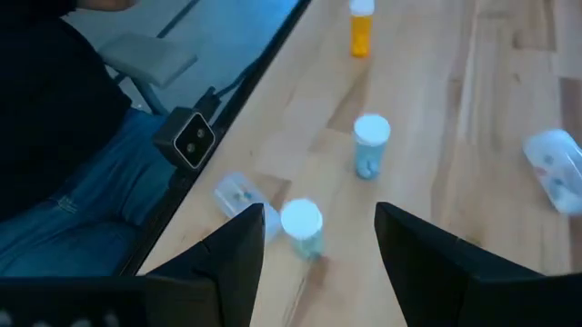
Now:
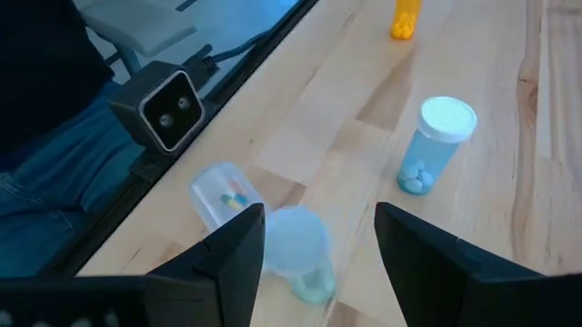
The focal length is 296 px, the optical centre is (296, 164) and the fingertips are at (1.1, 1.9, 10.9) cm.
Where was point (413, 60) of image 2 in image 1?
[368, 74]
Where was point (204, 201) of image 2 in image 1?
[223, 199]
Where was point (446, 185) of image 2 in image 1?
[387, 171]
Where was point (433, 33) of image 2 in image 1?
[385, 47]
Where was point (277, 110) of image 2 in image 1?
[268, 127]
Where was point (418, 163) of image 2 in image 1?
[367, 156]
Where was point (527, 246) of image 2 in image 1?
[443, 208]
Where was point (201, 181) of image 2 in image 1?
[220, 186]
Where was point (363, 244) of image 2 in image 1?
[334, 217]
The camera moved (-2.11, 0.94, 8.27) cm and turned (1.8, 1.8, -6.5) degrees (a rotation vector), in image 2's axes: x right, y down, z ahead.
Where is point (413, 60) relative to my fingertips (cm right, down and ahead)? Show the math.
Same point in image 1: (368, 74)
Lens distortion: small
Corrected for the turn = (368, 74) rotated by (-1.8, -1.8, 6.5) degrees = (367, 93)
Parallax in x = 367 − 413 = -46 px
Pixels from centre = 367 − 296 = 71 px
Depth = (focal length × move right − pixels from centre × move ahead) ÷ parallax = (296 × (-2.11) − 71 × 8.27) ÷ (-46) = (-624.56 − 587.17) ÷ (-46) = -1211.73 ÷ (-46) = 26.3 cm
Right of the camera = (x − centre x) × depth ÷ focal length = (413 − 296) × 26.3 ÷ 296 = 10.4 cm
Down from the camera = (y − centre y) × depth ÷ focal length = (60 − 164) × 26.3 ÷ 296 = -9.2 cm
Offset = (right, down, depth) − fingertips = (10.4, -9.2, 26.3) − (1.1, 1.9, 10.9) = (9.3, -11.1, 15.4) cm
Would closing now pinch that exact spot? no
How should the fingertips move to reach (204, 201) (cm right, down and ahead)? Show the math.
Same point in image 1: (223, 199)
Lens distortion: small
Corrected for the turn = (223, 199) rotated by (-1.8, -1.8, 6.5) degrees = (209, 200)
Parallax in x = 209 − 204 = 5 px, too small to triangulate
Estimated depth ≈ 16.5 cm
Right of the camera = (x − centre x) × depth ÷ focal length = (204 − 296) × 16.5 ÷ 296 = -5.1 cm
Down from the camera = (y − centre y) × depth ÷ focal length = (201 − 164) × 16.5 ÷ 296 = 2.1 cm
Offset = (right, down, depth) − fingertips = (-5.1, 2.1, 16.5) − (1.1, 1.9, 10.9) = (-6.2, 0.2, 5.6) cm
Would closing now pinch that exact spot? no
